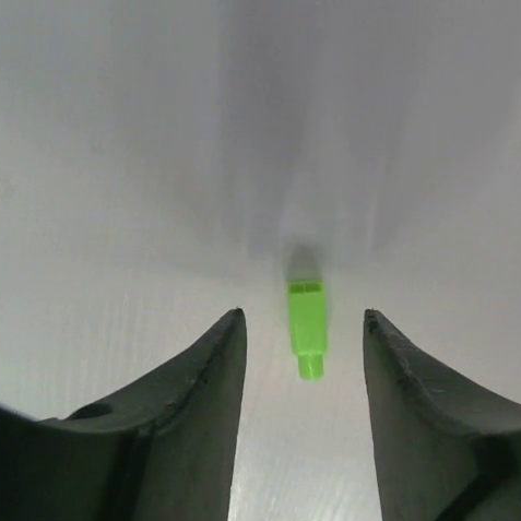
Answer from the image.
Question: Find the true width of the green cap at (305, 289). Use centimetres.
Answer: 1.3 cm or so.

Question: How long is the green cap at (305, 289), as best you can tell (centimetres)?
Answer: close to 3.7 cm

